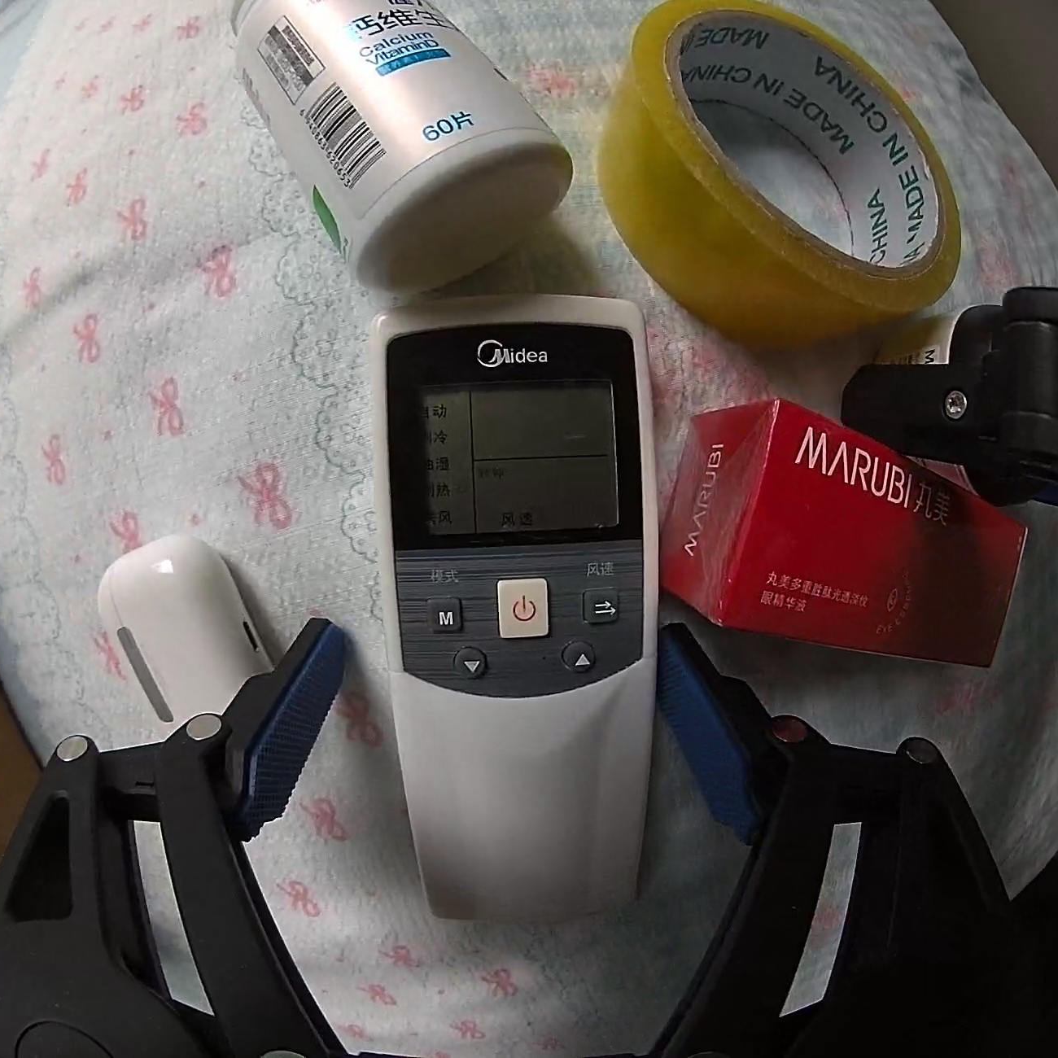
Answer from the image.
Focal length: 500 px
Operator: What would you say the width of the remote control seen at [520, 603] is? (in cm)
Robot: 5.6 cm
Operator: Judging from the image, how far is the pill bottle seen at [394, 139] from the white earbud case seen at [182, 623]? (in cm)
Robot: 10.7 cm
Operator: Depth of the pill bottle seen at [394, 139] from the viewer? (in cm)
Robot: 6.6 cm
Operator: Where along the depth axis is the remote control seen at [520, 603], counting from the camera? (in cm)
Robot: 9.8 cm
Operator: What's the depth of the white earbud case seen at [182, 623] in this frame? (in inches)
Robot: 3.7 in
